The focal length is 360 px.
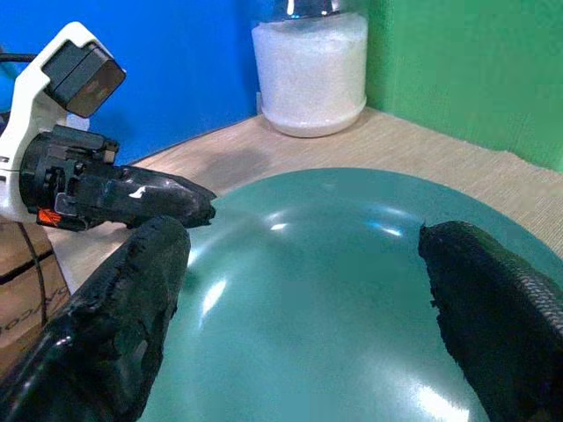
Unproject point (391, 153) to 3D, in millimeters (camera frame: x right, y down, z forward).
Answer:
(95, -47, 312)

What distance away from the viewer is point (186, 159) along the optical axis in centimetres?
34.7

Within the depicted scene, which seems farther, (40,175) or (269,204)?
(269,204)

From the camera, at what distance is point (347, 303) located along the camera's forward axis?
19.1 cm

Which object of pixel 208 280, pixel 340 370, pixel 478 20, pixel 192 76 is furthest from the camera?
pixel 192 76

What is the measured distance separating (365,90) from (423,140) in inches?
3.45

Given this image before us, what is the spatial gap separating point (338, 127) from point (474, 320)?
0.923 ft

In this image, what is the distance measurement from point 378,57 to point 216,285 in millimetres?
265

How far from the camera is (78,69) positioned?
186 millimetres

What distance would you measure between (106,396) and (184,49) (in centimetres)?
32.8

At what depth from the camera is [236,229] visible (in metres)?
0.22

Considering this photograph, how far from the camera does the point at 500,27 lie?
0.823ft

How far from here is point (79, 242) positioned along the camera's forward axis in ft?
0.88

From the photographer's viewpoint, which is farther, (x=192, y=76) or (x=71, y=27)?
(x=192, y=76)

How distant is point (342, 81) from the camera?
0.31 meters

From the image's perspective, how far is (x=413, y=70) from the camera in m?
0.32

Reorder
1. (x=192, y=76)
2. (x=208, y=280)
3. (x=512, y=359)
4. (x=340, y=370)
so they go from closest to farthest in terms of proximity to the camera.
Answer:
(x=512, y=359) < (x=340, y=370) < (x=208, y=280) < (x=192, y=76)

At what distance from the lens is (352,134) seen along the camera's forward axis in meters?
0.34

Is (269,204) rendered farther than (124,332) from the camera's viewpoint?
Yes

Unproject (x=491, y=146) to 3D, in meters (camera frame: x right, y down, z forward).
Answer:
(0.172, -0.050, 0.294)

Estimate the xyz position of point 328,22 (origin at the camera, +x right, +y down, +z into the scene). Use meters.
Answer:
(0.037, -0.149, 0.287)

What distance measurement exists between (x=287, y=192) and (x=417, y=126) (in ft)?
0.58

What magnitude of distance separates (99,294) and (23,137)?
166mm
